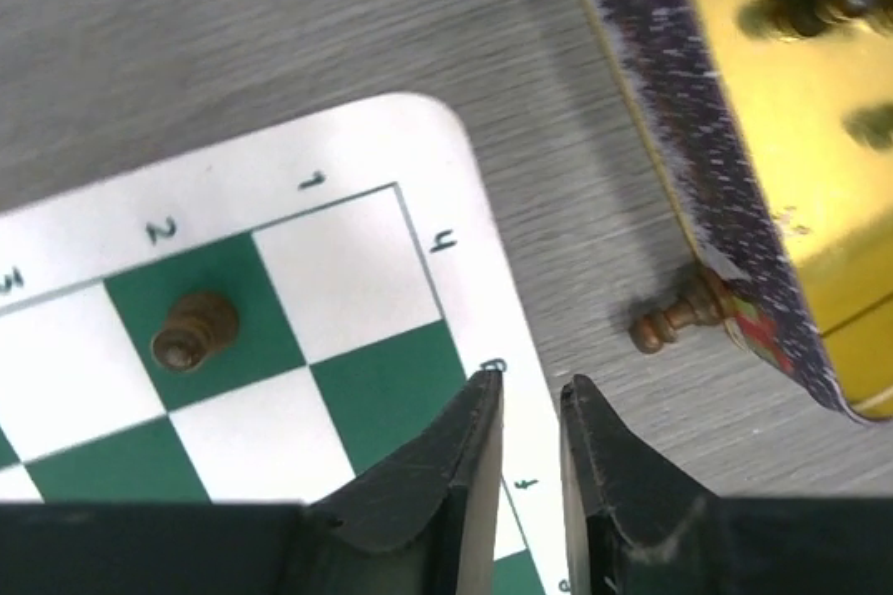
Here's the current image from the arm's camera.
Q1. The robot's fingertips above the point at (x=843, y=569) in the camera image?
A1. Yes.

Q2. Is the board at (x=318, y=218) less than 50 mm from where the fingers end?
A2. No.

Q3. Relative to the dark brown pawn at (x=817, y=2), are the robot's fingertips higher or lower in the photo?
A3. Lower.

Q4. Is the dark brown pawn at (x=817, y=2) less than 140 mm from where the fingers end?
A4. Yes.

